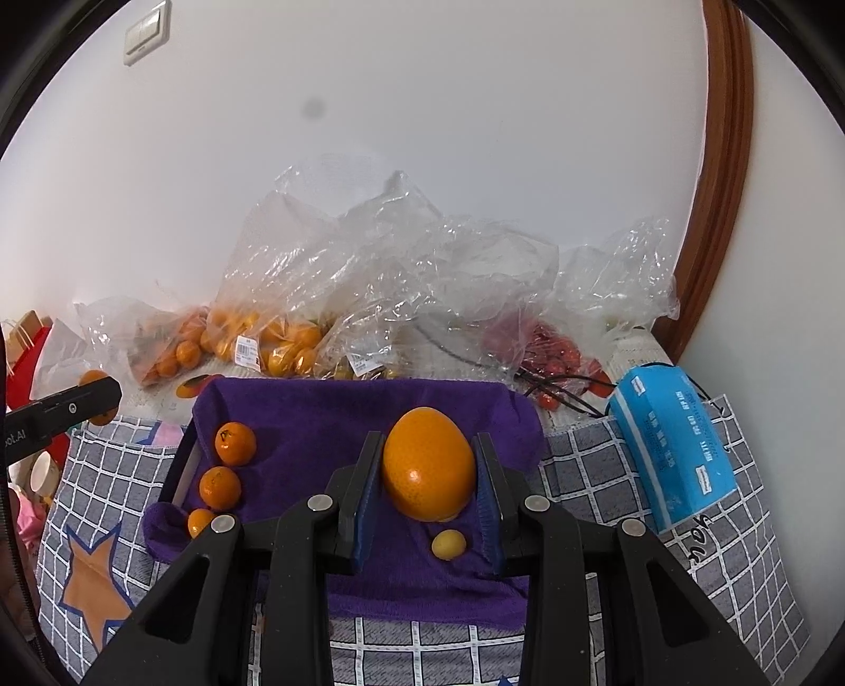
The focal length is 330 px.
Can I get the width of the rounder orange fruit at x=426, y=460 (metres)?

It's about 0.030m across.

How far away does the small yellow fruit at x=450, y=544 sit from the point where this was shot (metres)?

Close to 0.212m.

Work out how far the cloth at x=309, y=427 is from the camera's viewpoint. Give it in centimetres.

Approximately 30.8cm.

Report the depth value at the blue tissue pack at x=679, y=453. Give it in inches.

Its depth is about 8.1in.

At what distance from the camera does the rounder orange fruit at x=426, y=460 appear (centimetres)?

Around 9.8cm.

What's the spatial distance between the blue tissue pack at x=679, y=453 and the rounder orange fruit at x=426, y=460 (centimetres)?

About 24.4cm apart.

